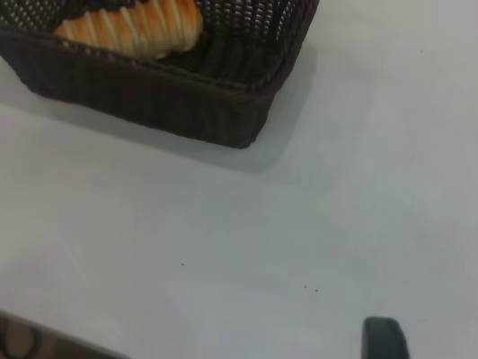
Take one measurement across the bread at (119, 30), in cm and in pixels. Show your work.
Physical span ≈ 14.0 cm
Edges: (55, 30), (201, 30)
Span in pixels = 201 − 55 = 146 px
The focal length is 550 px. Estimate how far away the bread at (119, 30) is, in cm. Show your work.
Distance from the camera = focal length × physical span / span in pixels = 550 × 14.0 / 146 = 52.7 cm
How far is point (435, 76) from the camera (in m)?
0.607
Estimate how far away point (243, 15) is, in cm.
58.4
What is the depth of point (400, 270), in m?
0.483
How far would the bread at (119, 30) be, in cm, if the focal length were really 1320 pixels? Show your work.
Distance from the camera = focal length × physical span / span in pixels = 1320 × 14.0 / 146 = 126.6 cm
